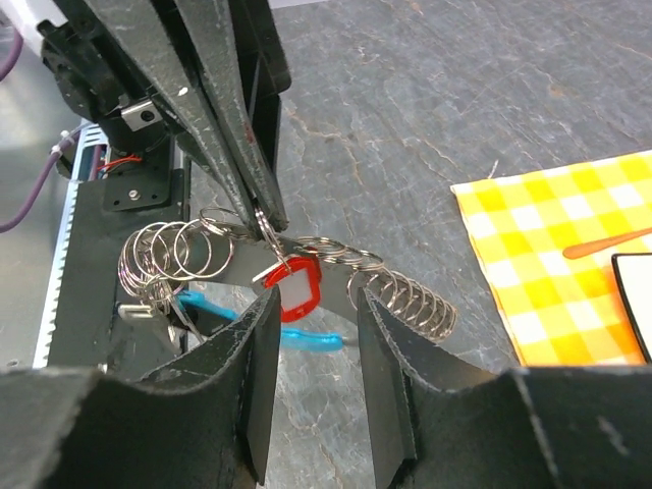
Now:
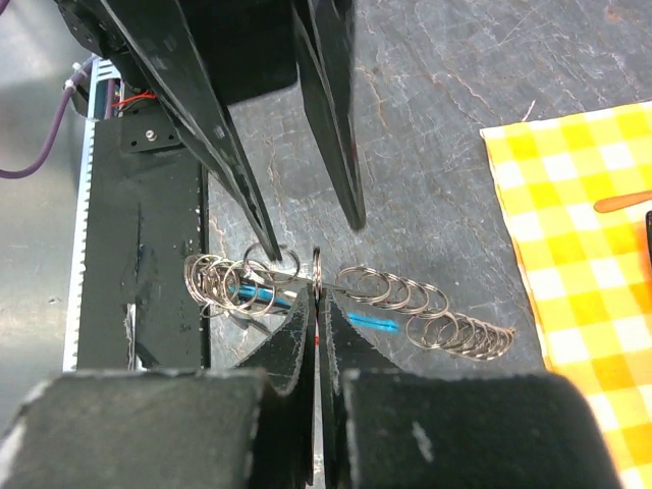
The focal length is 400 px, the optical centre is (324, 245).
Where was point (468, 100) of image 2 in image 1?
[437, 161]
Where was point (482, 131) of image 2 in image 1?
[452, 187]
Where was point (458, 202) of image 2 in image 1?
[436, 252]
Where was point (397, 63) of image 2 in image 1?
[371, 130]
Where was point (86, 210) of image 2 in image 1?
[61, 268]
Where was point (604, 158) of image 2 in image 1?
[566, 209]
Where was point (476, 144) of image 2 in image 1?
[448, 199]
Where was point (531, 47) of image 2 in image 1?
[489, 116]
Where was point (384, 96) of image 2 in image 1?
[360, 158]
